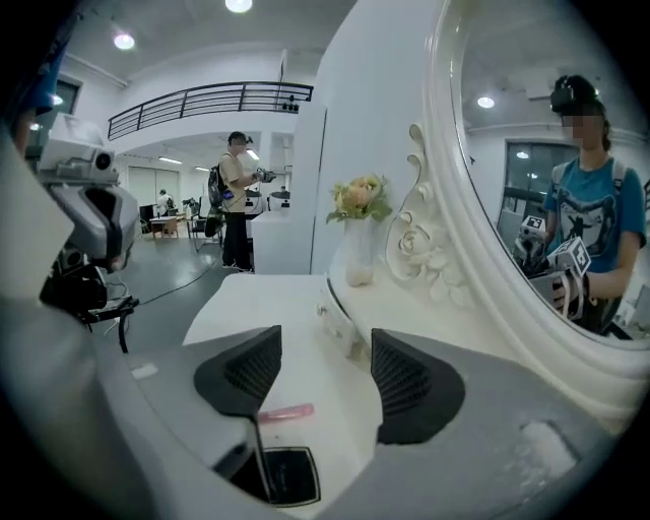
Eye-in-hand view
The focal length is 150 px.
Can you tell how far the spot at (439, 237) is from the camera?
Approx. 0.206 m.

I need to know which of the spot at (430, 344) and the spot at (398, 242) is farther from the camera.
The spot at (398, 242).

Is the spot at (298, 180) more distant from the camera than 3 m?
No.

